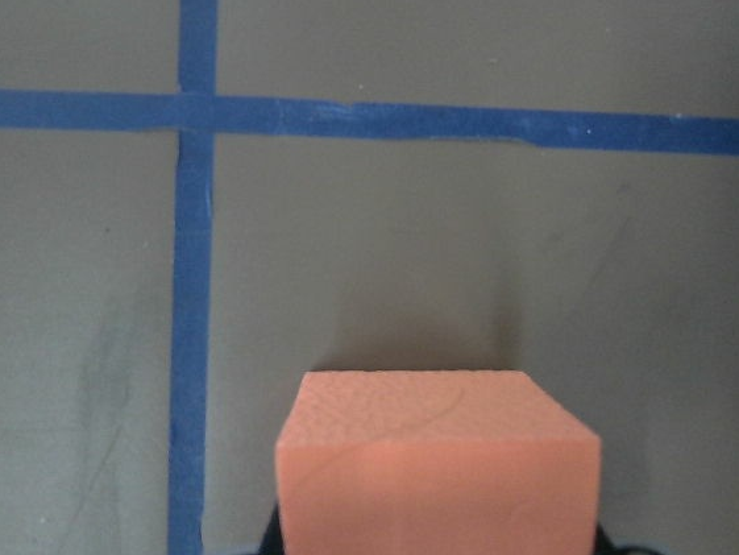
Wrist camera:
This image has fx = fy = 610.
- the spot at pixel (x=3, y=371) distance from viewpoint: 16.9 cm
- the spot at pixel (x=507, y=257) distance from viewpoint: 16.8 cm
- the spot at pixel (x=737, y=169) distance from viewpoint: 16.7 cm
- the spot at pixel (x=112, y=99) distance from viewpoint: 16.5 cm
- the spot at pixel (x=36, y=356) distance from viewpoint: 16.9 cm
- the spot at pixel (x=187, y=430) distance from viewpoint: 17.1 cm
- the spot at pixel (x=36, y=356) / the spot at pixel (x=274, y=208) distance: 7.8 cm
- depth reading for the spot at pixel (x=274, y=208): 16.7 cm
